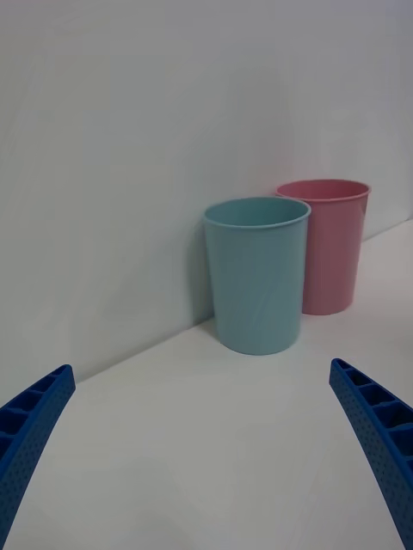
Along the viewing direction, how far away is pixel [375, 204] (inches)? about 35.1 inches
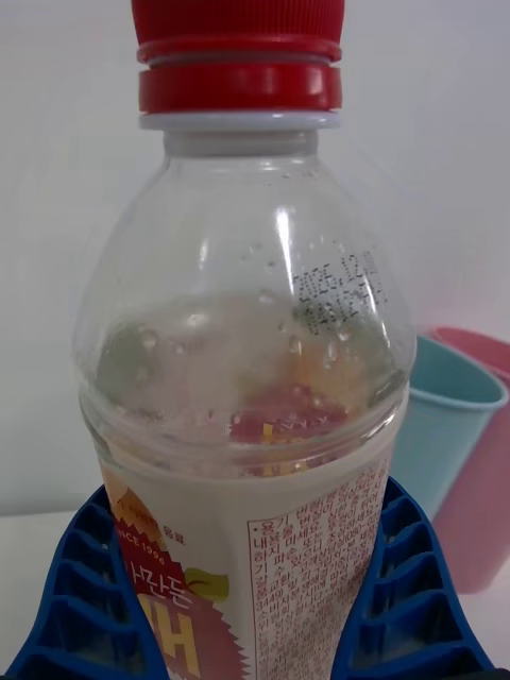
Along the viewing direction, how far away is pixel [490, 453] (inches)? about 14.1 inches
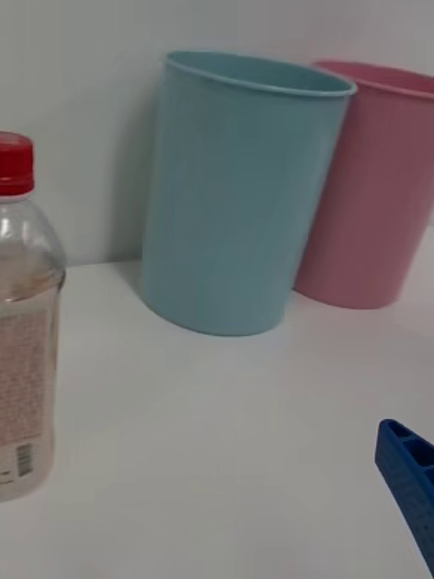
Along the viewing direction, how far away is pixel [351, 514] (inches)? about 14.3 inches
